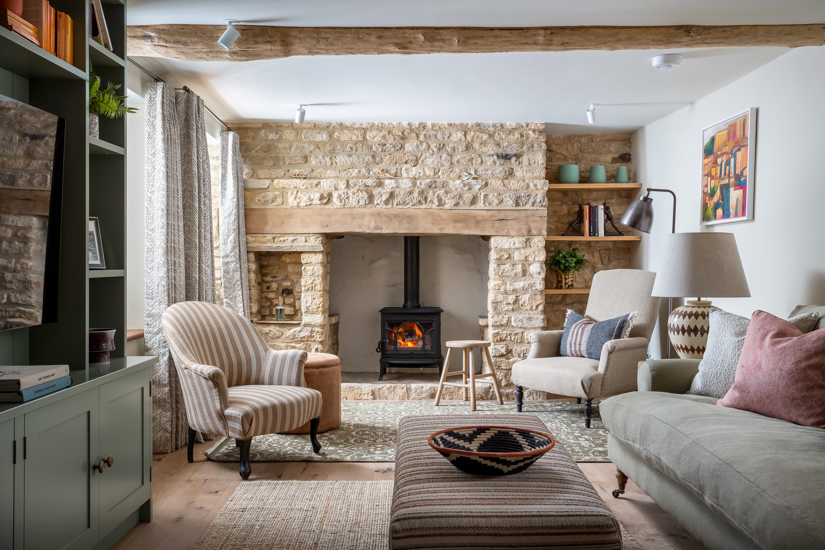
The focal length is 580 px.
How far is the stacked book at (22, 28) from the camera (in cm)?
182.1
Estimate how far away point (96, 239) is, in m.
2.398
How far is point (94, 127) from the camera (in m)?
2.268
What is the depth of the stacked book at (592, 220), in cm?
510.2
